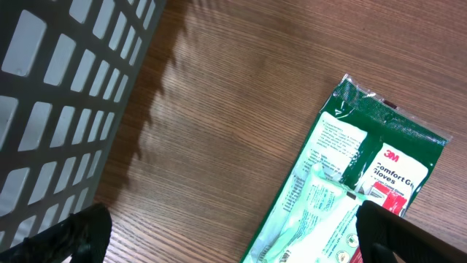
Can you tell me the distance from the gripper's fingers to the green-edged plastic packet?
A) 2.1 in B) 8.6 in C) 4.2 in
B)
